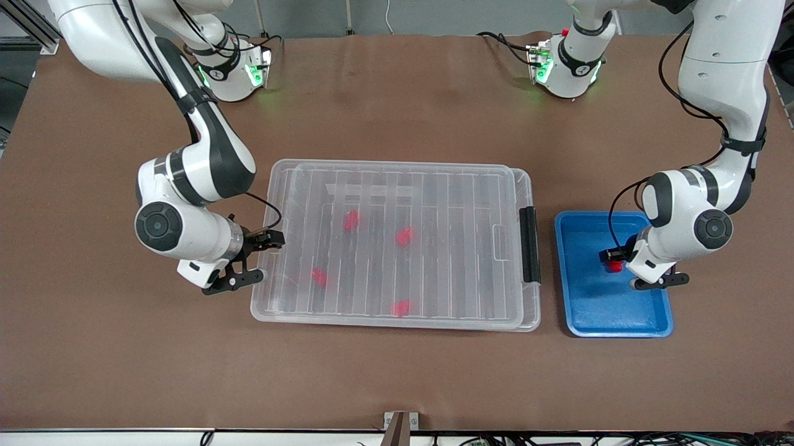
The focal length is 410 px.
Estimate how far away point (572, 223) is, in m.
1.129
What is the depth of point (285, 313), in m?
0.873
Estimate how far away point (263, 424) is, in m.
0.972
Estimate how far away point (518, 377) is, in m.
1.000
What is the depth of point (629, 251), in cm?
93.4
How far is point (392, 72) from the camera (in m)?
1.327
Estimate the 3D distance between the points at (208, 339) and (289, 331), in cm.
21.0
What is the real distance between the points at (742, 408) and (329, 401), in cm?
97.3
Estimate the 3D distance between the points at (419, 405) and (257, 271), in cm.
51.5
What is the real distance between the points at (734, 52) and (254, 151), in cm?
113.3
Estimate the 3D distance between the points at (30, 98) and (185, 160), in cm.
115.0
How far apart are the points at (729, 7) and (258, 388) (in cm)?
117.0
